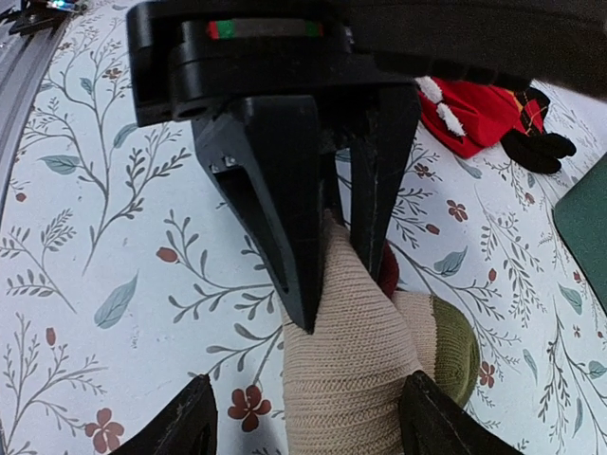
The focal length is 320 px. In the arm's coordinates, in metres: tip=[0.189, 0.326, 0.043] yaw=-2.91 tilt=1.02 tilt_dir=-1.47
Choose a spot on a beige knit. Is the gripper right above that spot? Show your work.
Beige knit: at (346, 370)
Spot straight below the gripper: (309, 390)
Error right in the image ~ 0.009 m
Error up in the image ~ 0.005 m
Image right, in the arm's axes = (cos(yaw), sin(yaw)) = (cos(-2.91), sin(-2.91)) = (-0.973, -0.230)
Image up, in the arm's axes = (-sin(yaw), cos(yaw)) = (0.230, -0.973)
Move = error right * image right + error up * image up = 0.009 * (-0.973, -0.230) + 0.005 * (0.230, -0.973) = (-0.008, -0.007) m
Goal = tip + move = (0.189, 0.326) + (-0.008, -0.007) = (0.181, 0.319) m
Length of the move = sqrt((-0.008)**2 + (-0.007)**2) = 0.011 m
Lined up (within 0.02 m)? 0.011 < 0.02, so yes
